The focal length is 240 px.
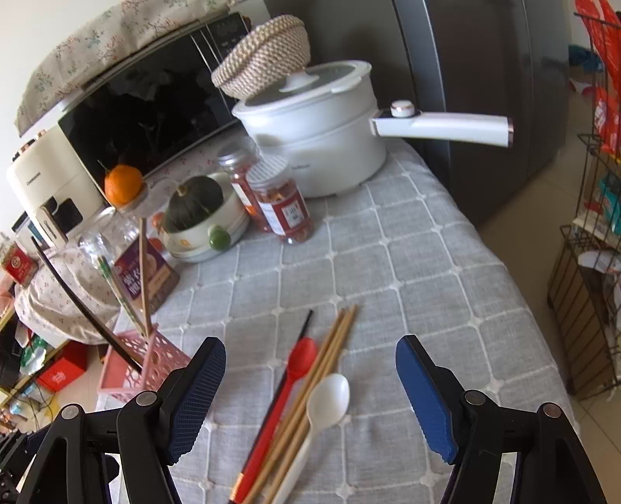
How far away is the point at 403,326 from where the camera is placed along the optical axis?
0.280 metres

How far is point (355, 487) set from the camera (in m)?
0.184

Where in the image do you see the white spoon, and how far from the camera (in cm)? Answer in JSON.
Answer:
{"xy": [324, 399], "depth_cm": 24.7}

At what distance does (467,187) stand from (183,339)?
62.6 cm

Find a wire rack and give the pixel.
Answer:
(586, 271)

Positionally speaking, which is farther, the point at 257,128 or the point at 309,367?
the point at 257,128

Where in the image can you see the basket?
(135, 368)

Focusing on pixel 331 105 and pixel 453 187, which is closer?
pixel 331 105

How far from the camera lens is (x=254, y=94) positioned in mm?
388

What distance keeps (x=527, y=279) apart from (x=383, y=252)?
1.576 feet

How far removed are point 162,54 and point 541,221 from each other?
1.057 m

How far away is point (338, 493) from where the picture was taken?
18.5 cm

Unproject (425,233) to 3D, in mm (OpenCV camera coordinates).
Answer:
(147, -35, 351)

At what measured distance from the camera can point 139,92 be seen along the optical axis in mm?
431

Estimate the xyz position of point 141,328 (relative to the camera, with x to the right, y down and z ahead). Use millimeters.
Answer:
(-172, 68, 246)

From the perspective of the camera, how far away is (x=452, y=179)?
523 mm

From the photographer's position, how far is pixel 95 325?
0.775 feet

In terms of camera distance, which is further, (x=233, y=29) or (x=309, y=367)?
(x=233, y=29)

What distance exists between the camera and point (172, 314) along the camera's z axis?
40.1cm

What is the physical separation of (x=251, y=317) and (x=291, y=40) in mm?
400
